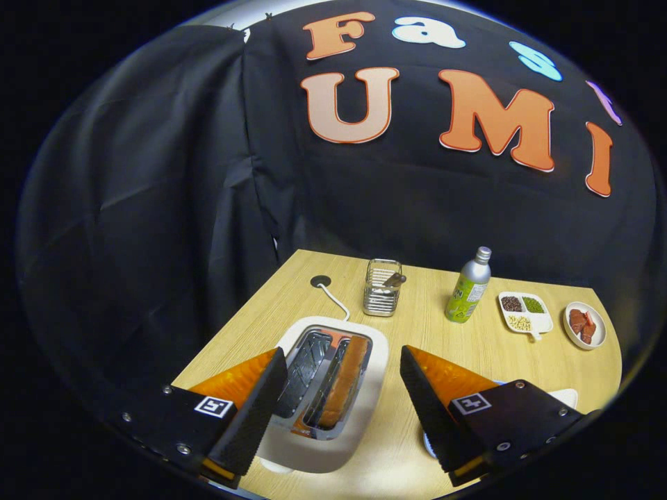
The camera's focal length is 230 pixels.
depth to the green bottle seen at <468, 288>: 382 mm
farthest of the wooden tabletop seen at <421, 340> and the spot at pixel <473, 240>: the spot at pixel <473, 240>
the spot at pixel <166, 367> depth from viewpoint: 524 mm
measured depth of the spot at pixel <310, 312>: 478 mm
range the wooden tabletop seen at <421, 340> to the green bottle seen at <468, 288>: 151 mm
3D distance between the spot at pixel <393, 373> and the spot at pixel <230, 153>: 833 mm
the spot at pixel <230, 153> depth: 654 mm
